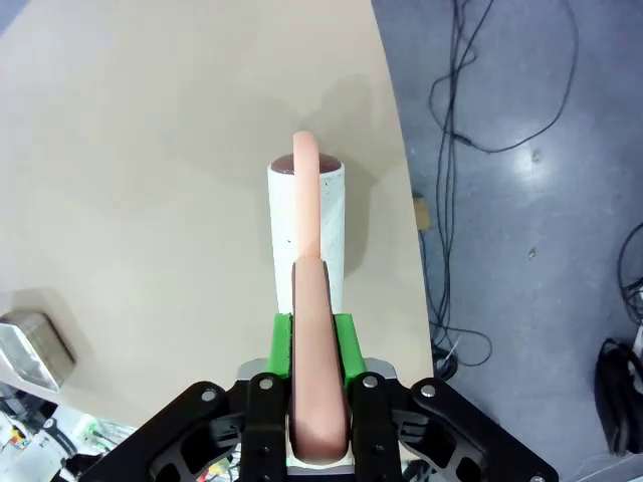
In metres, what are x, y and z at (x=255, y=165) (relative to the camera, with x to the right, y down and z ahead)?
(-0.049, -0.061, 0.259)

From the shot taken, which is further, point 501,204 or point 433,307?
point 433,307

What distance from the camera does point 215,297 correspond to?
323 mm

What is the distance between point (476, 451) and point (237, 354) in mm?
304

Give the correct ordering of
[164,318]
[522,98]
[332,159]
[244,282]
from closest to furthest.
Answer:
[332,159]
[244,282]
[164,318]
[522,98]

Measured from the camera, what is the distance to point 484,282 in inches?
51.14

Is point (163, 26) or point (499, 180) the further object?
point (499, 180)

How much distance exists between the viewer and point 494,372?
1464 millimetres

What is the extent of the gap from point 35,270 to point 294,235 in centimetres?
43.6

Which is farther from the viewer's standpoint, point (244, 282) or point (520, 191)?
point (520, 191)

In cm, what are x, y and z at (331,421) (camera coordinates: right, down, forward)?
(0.2, 5.1, 9.8)

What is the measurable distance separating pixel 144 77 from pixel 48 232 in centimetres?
24.1

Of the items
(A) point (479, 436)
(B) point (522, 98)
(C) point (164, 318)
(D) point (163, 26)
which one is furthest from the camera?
(B) point (522, 98)

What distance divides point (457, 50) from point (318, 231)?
1.10 meters

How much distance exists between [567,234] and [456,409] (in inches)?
53.61

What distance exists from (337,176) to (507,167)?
1124 mm

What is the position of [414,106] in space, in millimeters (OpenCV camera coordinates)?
(296, -459, 1099)

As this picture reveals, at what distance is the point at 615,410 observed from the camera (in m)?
1.05

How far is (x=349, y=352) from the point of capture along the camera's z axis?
12.2 centimetres

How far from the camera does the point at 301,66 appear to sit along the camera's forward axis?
0.22 meters

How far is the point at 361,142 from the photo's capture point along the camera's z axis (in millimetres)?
236

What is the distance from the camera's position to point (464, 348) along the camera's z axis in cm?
144.4

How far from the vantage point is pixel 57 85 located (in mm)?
262
